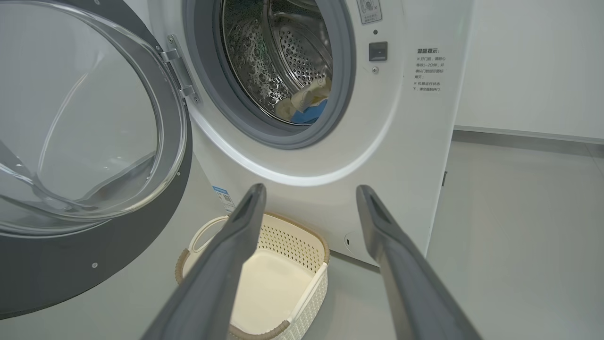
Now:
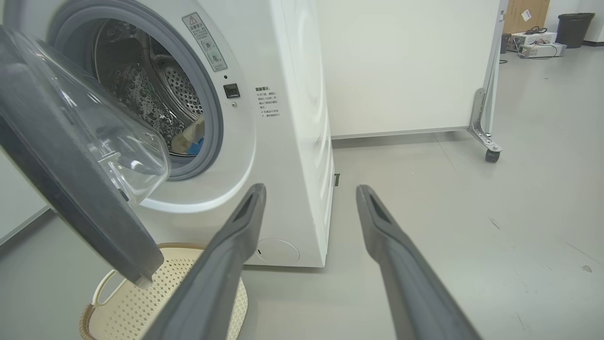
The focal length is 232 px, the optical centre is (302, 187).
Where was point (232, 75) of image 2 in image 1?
[385, 31]
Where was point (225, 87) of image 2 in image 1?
[371, 45]
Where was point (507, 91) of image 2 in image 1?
out of view
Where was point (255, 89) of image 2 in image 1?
[417, 51]
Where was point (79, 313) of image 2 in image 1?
[172, 250]
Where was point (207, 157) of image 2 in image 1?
[323, 129]
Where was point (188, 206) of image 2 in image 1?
[286, 177]
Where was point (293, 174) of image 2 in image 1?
[426, 166]
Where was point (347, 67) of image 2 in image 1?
[489, 41]
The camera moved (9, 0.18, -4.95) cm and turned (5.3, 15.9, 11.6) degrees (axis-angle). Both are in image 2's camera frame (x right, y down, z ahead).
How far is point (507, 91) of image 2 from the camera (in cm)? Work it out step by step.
Match in image 1: out of view, so can't triangulate
Depth: about 144.6 cm
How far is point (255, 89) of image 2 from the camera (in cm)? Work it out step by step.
Match in image 1: (417, 51)
Lens distortion: small
Without the rotation = (417, 51) rotated by (-5.3, -15.9, -11.6) degrees = (319, 75)
Parallax in x = 319 - 255 = 64 px
Pixels from centre = 319 - 302 = 17 px
Depth = (focal length * move right - pixels from centre * move ahead) / parallax = (232 * 9 - 17 * (-4.95)) / 64 = (2088 - (-84.15)) / 64 = 2172.15 / 64 = 33.9 cm
